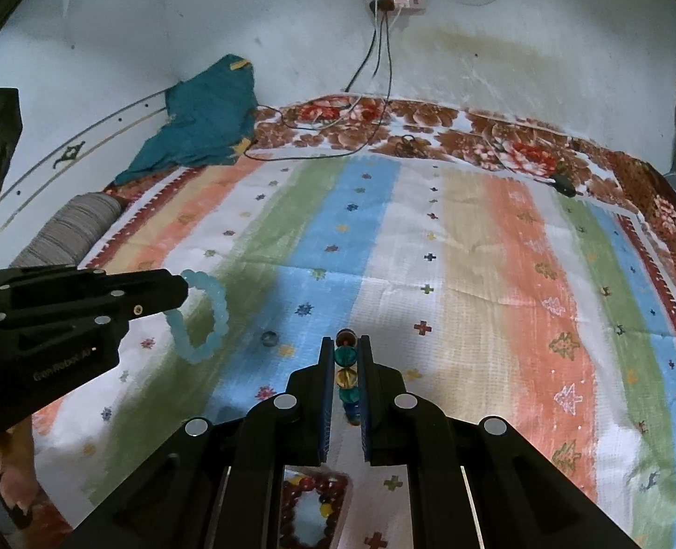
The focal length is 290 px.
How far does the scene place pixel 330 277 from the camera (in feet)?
1.262

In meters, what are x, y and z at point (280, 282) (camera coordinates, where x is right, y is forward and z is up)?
(-0.078, 0.385, -0.011)

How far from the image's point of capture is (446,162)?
2.070 feet

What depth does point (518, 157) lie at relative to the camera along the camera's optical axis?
0.626m

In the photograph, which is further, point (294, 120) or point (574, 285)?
point (294, 120)

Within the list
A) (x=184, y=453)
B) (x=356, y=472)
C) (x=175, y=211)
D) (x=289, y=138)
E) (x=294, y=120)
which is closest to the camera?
(x=184, y=453)

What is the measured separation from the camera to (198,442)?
0.194 ft

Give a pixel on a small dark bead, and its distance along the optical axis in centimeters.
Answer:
(269,339), 32.2 centimeters

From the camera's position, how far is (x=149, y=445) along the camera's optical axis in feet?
0.707

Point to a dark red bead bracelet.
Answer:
(311,514)

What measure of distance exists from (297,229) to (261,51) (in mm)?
862

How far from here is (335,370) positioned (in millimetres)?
121

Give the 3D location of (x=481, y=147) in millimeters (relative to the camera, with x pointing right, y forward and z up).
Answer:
(391, 664, 354)

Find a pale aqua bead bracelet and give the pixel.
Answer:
(201,316)

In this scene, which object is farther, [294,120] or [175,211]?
[294,120]

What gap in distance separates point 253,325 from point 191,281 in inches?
7.51

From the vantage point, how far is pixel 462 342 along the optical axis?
29.3 centimetres

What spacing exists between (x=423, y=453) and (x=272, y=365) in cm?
26.4

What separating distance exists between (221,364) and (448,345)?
0.255 meters

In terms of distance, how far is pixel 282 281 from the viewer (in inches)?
15.27
